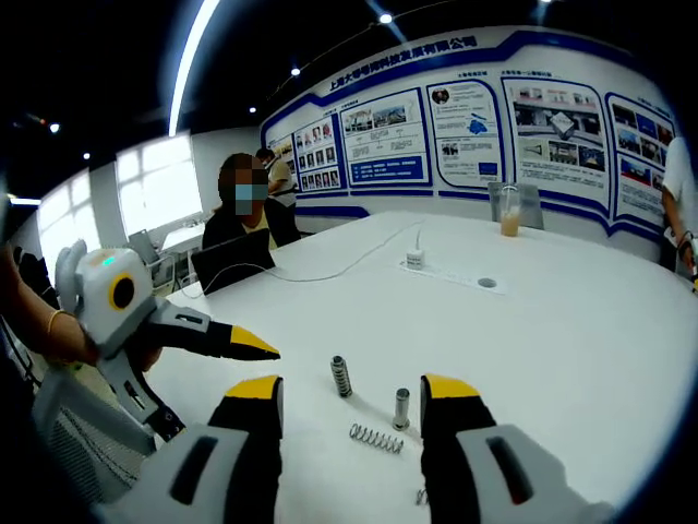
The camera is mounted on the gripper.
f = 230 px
Say the depth of the point at x=279, y=102. (in feet) Roughly is fine. Return JSON.
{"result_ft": 10}

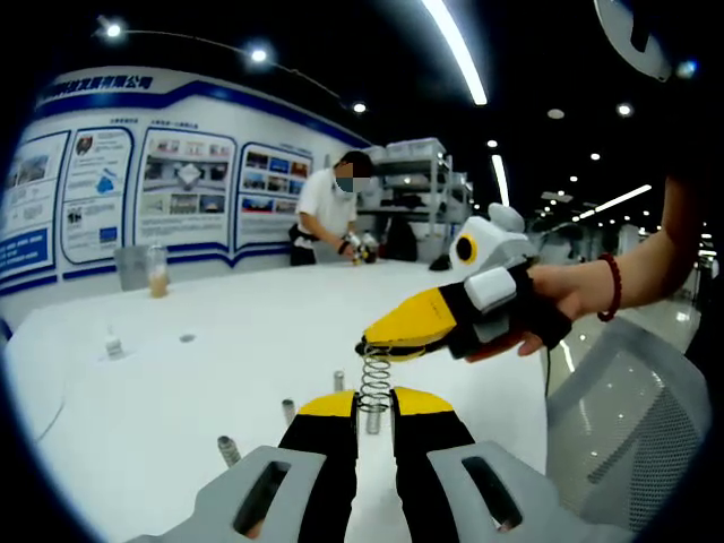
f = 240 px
Say the depth of the point at x=335, y=151. (in feet) Roughly is fine. Return JSON.
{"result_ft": 10}

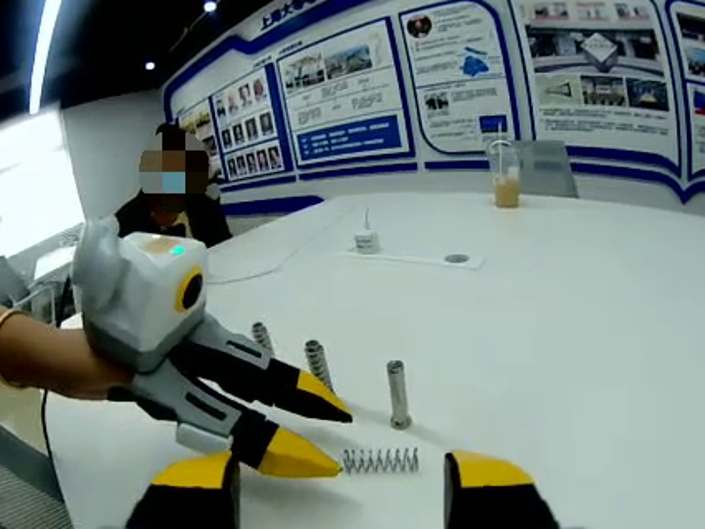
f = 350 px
Say the depth of the point at x=316, y=154. (in feet) Roughly is fine. Return JSON.
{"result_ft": 9}

